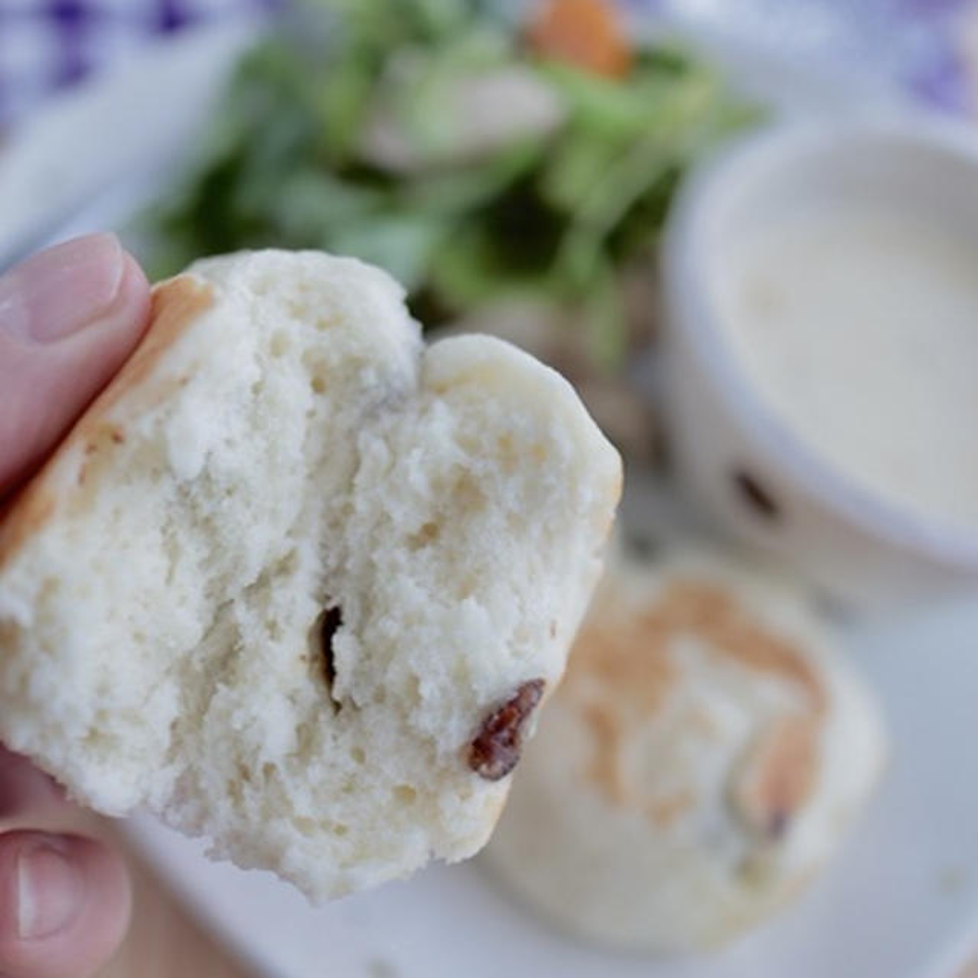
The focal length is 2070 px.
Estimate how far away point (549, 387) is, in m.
0.202
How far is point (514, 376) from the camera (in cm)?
20.3
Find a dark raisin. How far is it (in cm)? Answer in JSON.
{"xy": [505, 732], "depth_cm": 20.2}
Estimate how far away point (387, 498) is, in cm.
20.5
